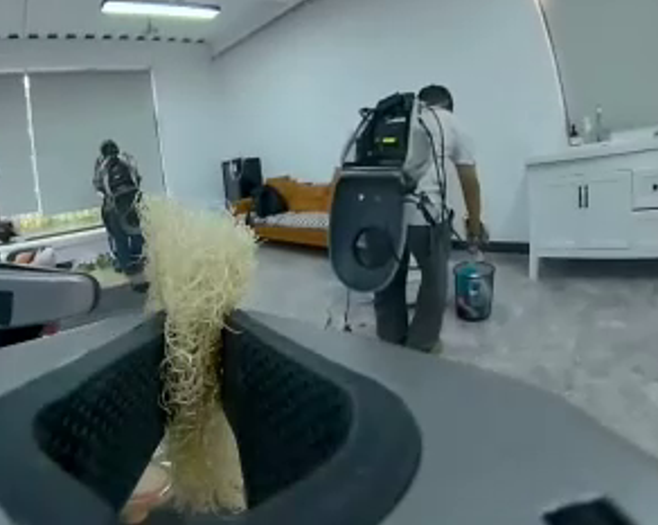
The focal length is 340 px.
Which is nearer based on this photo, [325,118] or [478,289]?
[478,289]

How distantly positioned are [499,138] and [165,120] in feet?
12.720

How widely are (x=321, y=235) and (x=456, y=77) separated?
179.1 cm

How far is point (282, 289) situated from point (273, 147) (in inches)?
85.99

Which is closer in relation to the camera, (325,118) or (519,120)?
(519,120)

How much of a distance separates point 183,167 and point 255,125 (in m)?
1.191

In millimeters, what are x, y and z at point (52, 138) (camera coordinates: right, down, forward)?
(-3285, -1334, 3007)

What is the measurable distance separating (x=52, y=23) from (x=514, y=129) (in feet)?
15.230

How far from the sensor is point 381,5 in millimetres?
2712

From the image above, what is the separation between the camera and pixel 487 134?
268.5cm

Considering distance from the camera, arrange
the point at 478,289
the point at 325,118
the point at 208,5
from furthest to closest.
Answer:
the point at 325,118 → the point at 208,5 → the point at 478,289

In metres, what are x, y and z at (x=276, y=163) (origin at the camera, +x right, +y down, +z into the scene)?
(-0.637, -1.243, 4.231)

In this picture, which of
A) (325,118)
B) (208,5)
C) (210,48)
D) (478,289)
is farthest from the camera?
(210,48)

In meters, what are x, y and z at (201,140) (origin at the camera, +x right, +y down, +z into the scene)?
(-1.752, -1.682, 4.374)

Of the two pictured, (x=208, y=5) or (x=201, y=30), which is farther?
(x=201, y=30)

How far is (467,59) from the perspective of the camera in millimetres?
2538

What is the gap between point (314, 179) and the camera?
3924mm

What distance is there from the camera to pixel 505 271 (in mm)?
2567

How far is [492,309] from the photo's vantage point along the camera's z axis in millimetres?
2127

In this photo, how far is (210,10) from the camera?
95.82 inches

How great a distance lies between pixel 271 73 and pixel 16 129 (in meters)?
3.343

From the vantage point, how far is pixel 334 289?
2670mm

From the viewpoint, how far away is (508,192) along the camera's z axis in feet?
9.000
